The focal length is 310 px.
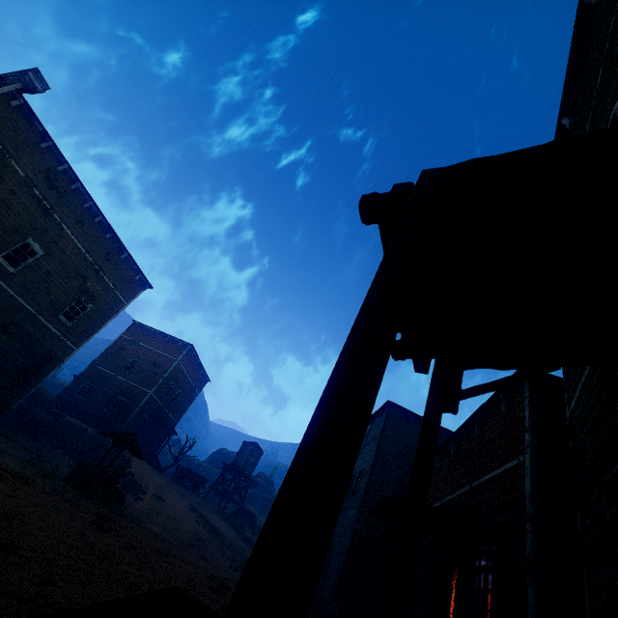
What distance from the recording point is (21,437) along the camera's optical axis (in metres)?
18.6

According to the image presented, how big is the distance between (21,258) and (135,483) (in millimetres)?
15698

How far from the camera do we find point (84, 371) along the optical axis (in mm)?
31484

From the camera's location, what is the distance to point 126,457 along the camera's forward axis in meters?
21.0

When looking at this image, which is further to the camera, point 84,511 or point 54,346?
point 54,346

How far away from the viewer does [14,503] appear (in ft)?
17.6

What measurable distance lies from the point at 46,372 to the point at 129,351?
16.2 meters

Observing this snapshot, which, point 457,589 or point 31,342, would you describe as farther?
point 31,342

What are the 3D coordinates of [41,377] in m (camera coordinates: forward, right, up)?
(17.25, -14.96, -3.80)

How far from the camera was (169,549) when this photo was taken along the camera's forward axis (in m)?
9.55

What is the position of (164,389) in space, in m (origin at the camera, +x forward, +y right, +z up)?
(31.78, -14.85, -8.29)

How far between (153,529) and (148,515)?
3.10 metres

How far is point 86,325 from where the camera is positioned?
745 inches

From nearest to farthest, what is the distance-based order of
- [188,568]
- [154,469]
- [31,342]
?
[188,568]
[31,342]
[154,469]

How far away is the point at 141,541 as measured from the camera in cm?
829

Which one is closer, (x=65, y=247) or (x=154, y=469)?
(x=65, y=247)

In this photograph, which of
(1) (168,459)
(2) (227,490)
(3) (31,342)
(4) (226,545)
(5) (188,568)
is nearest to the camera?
(5) (188,568)

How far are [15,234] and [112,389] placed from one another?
19663 mm

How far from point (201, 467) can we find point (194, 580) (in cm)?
4862

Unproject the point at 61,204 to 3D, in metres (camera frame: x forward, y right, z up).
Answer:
(16.52, -13.24, 5.60)

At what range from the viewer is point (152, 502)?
17.5 metres

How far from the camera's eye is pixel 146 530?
1090 cm

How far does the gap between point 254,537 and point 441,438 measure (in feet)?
65.4
